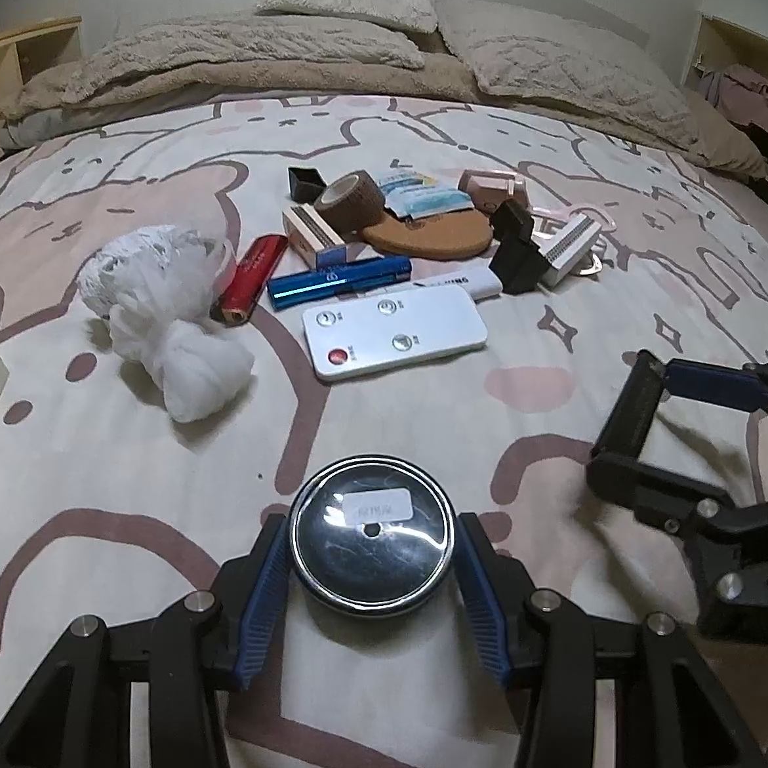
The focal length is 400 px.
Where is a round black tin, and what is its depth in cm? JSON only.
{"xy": [370, 540], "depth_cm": 10.7}
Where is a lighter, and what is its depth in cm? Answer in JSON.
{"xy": [628, 406], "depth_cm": 13.6}
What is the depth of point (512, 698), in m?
0.10
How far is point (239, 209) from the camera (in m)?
0.27
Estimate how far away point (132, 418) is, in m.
0.15
